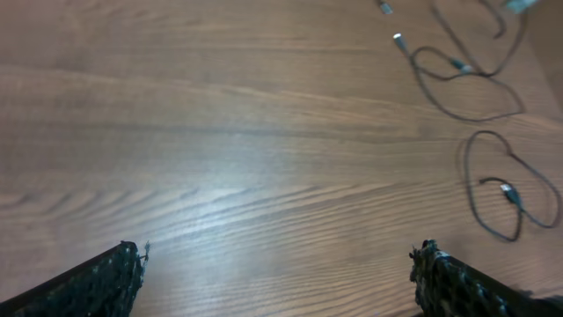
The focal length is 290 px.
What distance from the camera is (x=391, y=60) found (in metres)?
0.598

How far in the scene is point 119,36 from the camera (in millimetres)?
412

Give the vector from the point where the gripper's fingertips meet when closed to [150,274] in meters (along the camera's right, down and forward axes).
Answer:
(-0.152, 0.100, 0.235)

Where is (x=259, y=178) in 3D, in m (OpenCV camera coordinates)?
(-0.032, 0.028, 0.414)

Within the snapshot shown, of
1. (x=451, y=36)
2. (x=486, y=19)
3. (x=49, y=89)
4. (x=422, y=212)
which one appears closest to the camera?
(x=49, y=89)

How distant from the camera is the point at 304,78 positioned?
0.502 meters

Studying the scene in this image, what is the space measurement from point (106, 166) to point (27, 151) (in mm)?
83

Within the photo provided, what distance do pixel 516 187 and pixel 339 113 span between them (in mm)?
437

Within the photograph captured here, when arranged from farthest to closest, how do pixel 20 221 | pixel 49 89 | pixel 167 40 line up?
pixel 167 40 → pixel 49 89 → pixel 20 221

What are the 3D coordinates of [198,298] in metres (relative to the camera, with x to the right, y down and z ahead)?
(-0.100, 0.166, 0.339)

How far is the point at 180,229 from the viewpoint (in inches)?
14.03

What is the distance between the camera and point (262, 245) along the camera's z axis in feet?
1.261

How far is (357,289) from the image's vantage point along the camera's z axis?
41.0 centimetres

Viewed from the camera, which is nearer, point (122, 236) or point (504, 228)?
point (122, 236)

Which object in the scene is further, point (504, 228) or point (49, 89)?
point (504, 228)

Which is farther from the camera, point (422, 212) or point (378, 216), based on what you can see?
point (422, 212)

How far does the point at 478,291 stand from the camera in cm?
6.9

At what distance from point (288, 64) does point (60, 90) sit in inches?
13.14

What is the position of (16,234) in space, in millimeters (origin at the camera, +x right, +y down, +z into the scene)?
(-282, 80, 300)

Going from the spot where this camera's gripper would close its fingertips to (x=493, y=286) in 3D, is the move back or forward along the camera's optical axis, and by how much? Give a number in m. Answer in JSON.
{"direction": "back", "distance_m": 0.028}

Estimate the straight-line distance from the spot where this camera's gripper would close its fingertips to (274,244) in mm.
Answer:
307

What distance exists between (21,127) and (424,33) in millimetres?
771

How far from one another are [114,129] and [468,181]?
619 millimetres

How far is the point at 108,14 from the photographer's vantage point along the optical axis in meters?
0.417

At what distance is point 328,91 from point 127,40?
0.327 meters

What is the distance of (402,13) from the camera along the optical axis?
2.190 feet

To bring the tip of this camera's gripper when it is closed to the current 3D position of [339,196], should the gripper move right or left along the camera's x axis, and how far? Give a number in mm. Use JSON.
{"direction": "right", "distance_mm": 90}
